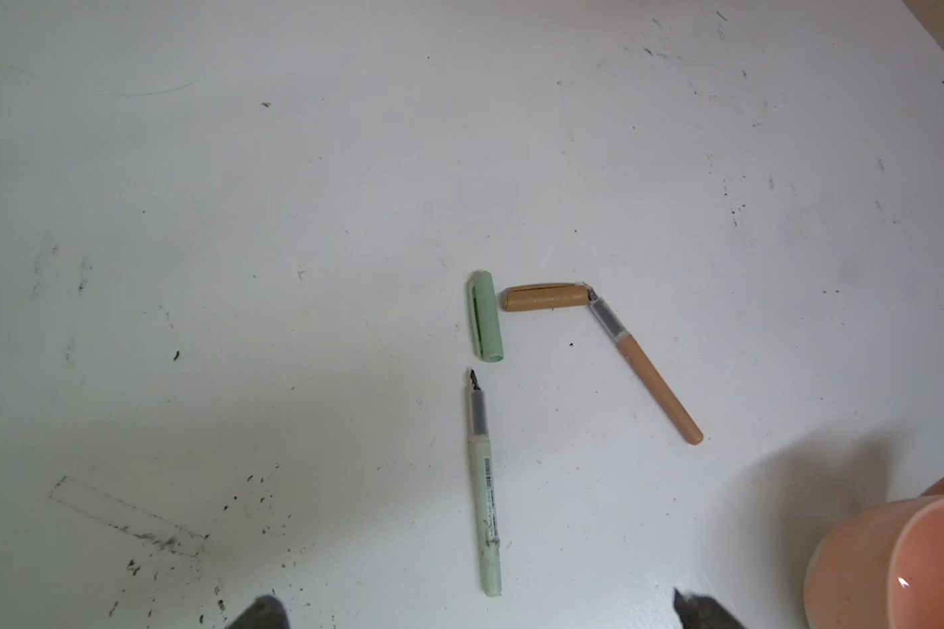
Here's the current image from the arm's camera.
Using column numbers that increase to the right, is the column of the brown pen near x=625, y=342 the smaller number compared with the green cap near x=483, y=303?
no
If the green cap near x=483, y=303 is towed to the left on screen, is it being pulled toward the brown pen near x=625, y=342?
no
